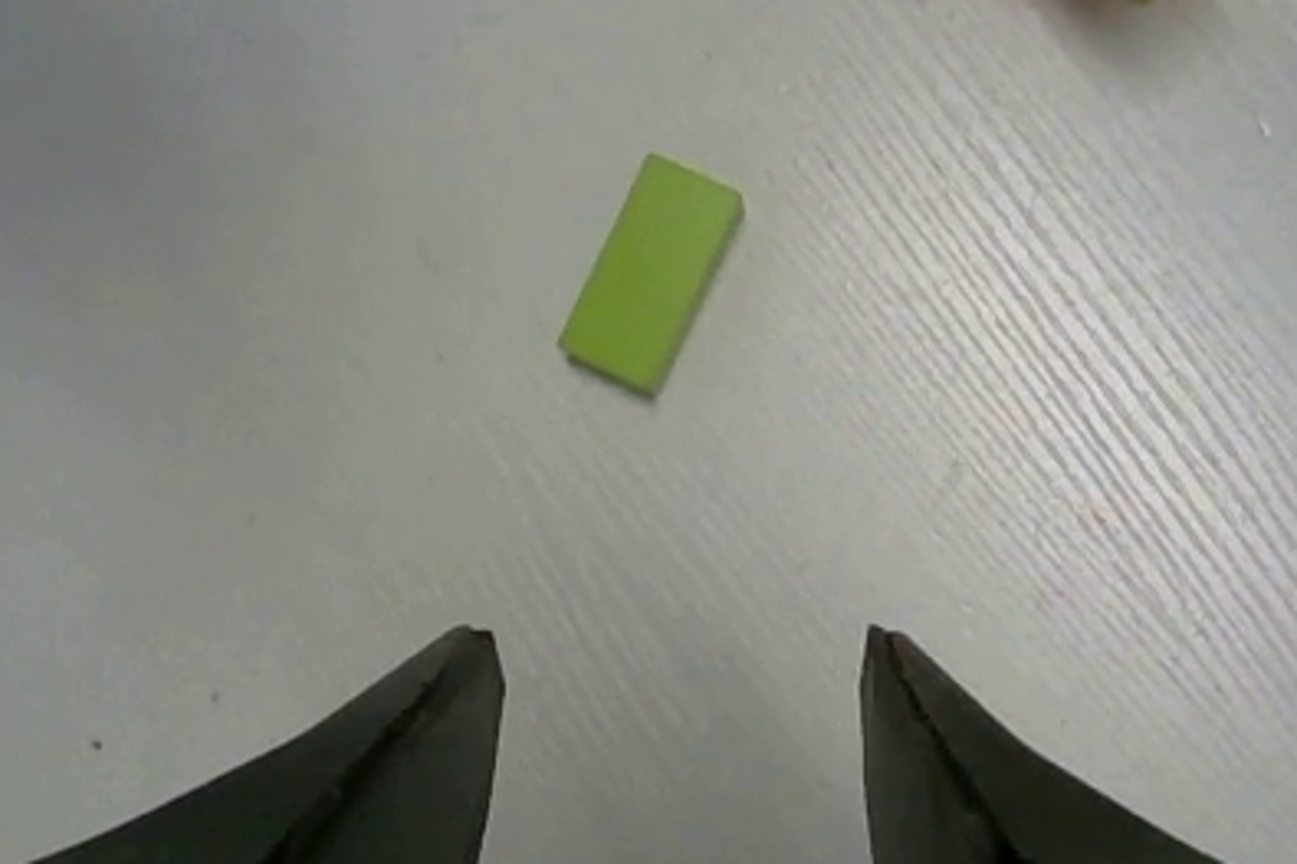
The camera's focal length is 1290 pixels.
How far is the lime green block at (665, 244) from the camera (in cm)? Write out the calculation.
Physical span ≈ 5.1 cm
Edge pixels: (605, 373), (699, 174)
Span in pixels = sqrt((699 - 605)^2 + (373 - 174)^2) = 220 px
Depth = focal length * physical span / span in pixels = 1290 * 5.1 / 220 = 29.9 cm
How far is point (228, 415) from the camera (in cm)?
32.2
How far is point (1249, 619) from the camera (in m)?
0.283
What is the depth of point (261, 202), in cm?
32.4
